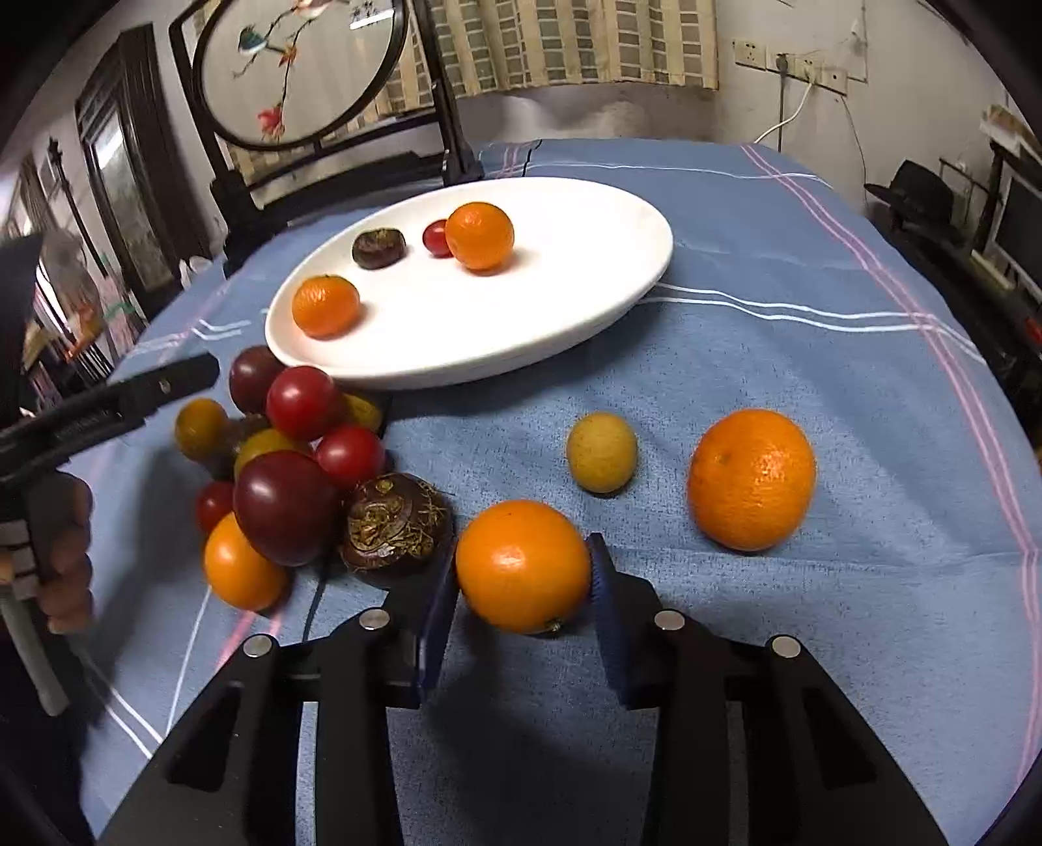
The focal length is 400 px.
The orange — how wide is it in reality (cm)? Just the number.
3.7

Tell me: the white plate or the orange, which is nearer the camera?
orange

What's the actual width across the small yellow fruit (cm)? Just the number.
2.5

